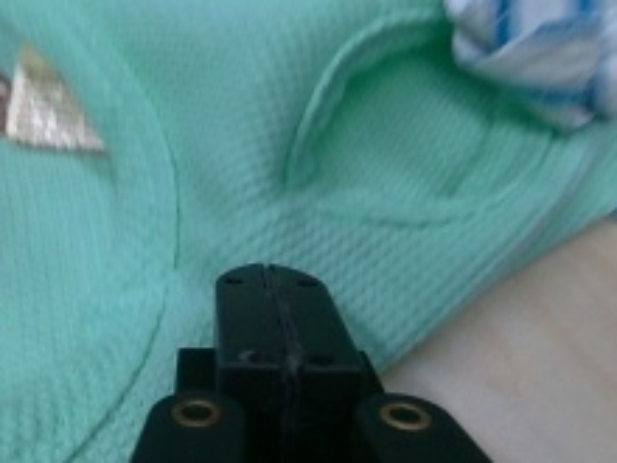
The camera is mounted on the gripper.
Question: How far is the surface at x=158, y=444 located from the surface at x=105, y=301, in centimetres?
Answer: They're about 5.1 cm apart.

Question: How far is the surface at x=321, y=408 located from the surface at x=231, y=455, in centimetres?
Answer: They're about 1.6 cm apart.

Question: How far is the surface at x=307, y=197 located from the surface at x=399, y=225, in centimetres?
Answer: They're about 1.7 cm apart.

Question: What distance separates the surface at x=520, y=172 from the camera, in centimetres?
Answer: Estimated at 11.9 cm.

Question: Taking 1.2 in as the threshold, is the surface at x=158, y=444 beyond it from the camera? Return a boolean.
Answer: true

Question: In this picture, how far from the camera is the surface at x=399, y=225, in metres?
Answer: The surface at x=399, y=225 sits about 0.110 m away.

